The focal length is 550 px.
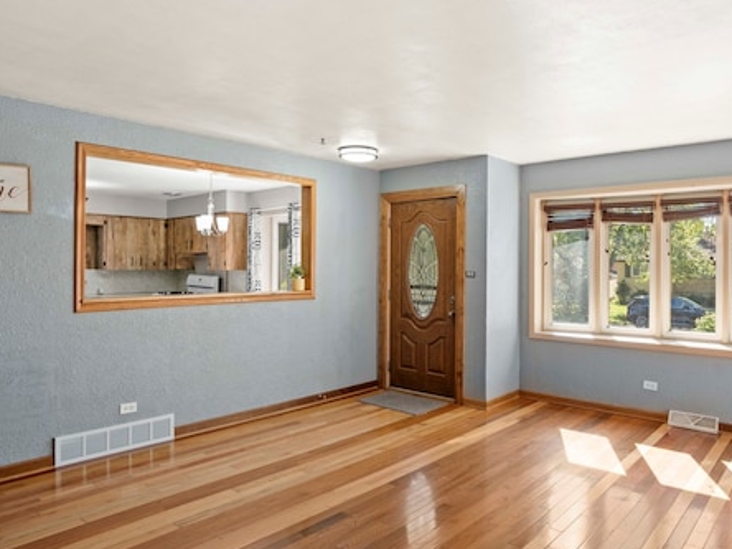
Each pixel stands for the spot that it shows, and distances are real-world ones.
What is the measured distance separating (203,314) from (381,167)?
254 centimetres

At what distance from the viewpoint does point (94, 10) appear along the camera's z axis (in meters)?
2.50

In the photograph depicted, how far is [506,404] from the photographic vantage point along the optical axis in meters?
5.60

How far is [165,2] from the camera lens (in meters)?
2.38

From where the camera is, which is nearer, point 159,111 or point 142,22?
point 142,22

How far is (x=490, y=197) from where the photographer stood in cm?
542

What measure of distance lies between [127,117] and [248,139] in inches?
38.5

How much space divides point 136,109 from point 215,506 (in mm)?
2750

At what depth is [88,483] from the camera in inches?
153

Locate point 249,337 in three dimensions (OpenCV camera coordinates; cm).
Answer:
(-105, 57, 526)

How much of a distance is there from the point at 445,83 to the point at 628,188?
273cm

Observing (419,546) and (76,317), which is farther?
(76,317)

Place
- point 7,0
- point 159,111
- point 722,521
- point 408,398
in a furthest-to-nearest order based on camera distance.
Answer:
point 408,398
point 159,111
point 722,521
point 7,0

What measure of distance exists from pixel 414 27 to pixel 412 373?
4338mm

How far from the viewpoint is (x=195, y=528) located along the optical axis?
320 cm

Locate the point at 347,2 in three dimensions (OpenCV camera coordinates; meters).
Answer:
(-0.08, -1.14, 2.28)

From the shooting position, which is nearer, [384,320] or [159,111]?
[159,111]

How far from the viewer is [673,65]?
9.07 ft

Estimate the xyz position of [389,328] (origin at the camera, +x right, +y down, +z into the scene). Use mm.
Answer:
(295, 621, 6401)

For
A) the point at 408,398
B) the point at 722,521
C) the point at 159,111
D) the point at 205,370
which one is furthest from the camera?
the point at 408,398

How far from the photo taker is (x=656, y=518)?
10.1ft

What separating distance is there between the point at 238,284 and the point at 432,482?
5.83 meters

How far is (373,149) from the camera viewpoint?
5047 mm
